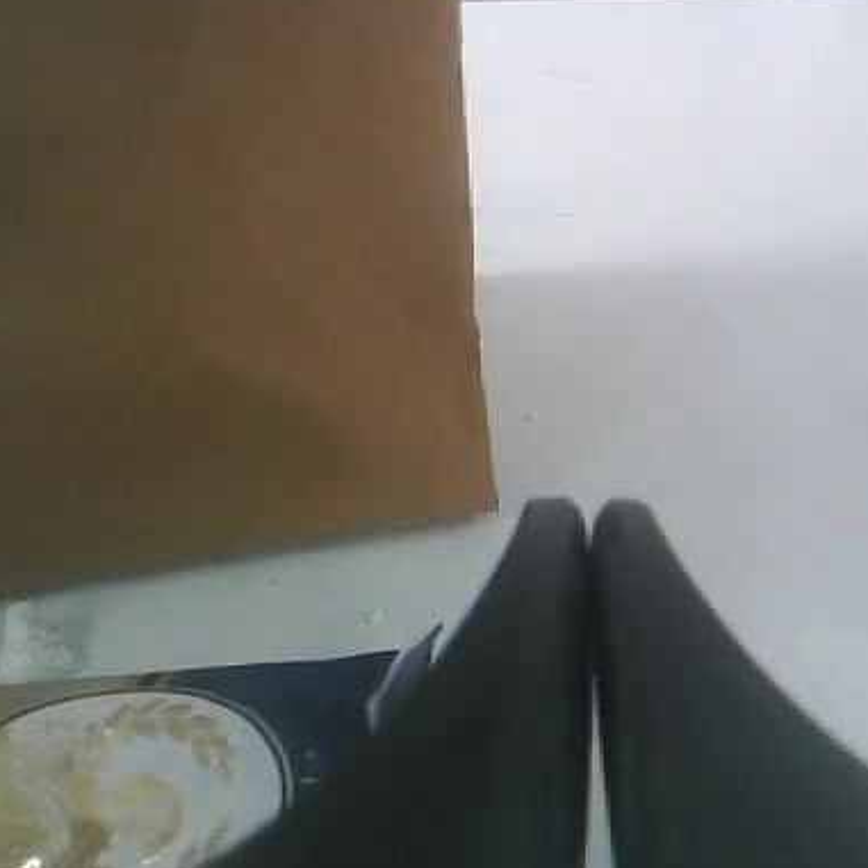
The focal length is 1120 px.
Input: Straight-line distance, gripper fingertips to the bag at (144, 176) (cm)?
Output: 17.1 cm
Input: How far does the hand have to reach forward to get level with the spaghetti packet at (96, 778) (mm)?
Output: 115 mm
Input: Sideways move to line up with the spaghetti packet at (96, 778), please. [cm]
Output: left 11.3 cm
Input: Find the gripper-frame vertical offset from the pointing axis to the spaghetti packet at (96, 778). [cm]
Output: down 13.4 cm
